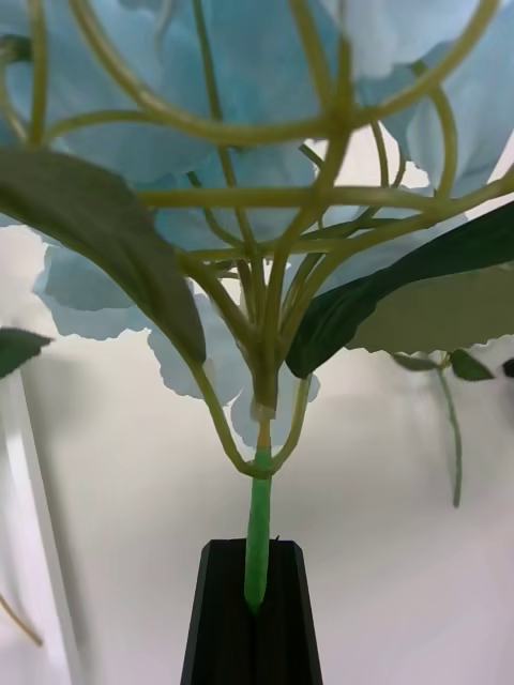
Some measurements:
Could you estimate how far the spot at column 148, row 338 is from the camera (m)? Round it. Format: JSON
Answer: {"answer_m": 0.39}
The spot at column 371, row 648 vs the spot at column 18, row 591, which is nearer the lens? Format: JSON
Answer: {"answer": "spot at column 18, row 591"}
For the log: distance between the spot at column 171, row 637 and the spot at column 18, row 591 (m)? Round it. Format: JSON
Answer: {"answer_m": 0.14}
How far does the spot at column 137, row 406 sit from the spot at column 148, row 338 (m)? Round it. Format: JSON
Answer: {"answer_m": 0.07}
